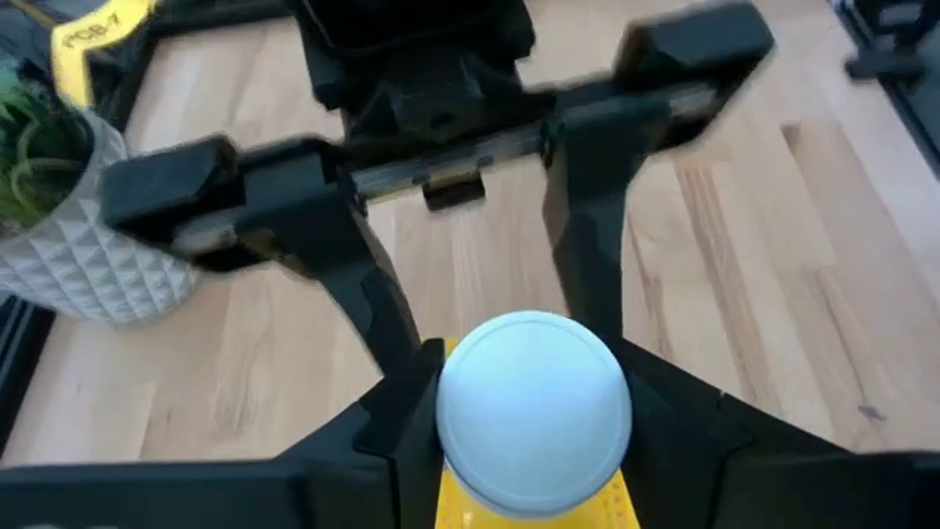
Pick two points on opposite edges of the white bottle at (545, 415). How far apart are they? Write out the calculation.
Physical size ≈ 3.4 cm
Endpoints: (436, 415), (630, 415)
Size in pixels = 630 - 436 = 194 px
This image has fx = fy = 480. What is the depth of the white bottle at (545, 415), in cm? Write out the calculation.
Distance = focal length · physical size / size in pixels = 480 · 3.4 / 194 = 8.4 cm
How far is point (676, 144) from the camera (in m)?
0.168
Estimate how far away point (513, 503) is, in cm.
7.7
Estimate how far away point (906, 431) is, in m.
0.284
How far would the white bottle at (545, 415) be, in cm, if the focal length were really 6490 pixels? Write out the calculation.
Distance = focal length · physical size / size in pixels = 6490 · 3.4 / 194 = 113.7 cm
